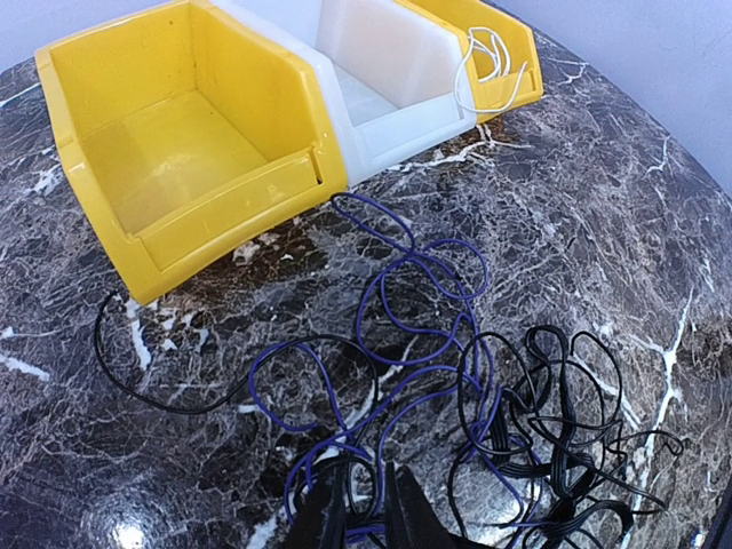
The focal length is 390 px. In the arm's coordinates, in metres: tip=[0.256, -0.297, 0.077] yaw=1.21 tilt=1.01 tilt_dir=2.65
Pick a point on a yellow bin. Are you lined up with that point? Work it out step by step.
Yellow bin: pixel (195, 134)
Going straight down, the gripper lands at: (333, 491)
Offset right in the image ~ -0.100 m
Offset up in the image ~ 0.207 m
Image right, in the arm's axes = (cos(yaw), sin(yaw)) = (cos(1.21), sin(1.21)) = (0.353, 0.936)
Image up, in the arm's axes = (-sin(yaw), cos(yaw)) = (-0.936, 0.353)
Move = offset right * image right + offset up * image up = -0.100 * (0.353, 0.936) + 0.207 * (-0.936, 0.353) = (-0.229, -0.021) m
New position = tip + move = (0.256, -0.297) + (-0.229, -0.021) = (0.027, -0.318) m
Length of the move = sqrt((-0.229)**2 + (-0.021)**2) = 0.230 m
Lined up (within 0.02 m)? 0.230 >= 0.02, so no
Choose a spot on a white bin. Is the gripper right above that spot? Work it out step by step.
White bin: pixel (384, 62)
Going straight down, the gripper lands at: (333, 491)
Offset right in the image ~ 0.029 m
Offset up in the image ~ 0.281 m
Image right, in the arm's axes = (cos(yaw), sin(yaw)) = (cos(1.21), sin(1.21)) = (0.353, 0.936)
Image up, in the arm's axes = (-sin(yaw), cos(yaw)) = (-0.936, 0.353)
Move = offset right * image right + offset up * image up = 0.029 * (0.353, 0.936) + 0.281 * (-0.936, 0.353) = (-0.253, 0.126) m
New position = tip + move = (0.256, -0.297) + (-0.253, 0.126) = (0.003, -0.171) m
Length of the move = sqrt((-0.253)**2 + 0.126**2) = 0.283 m
Lined up (within 0.02 m)? 0.283 >= 0.02, so no
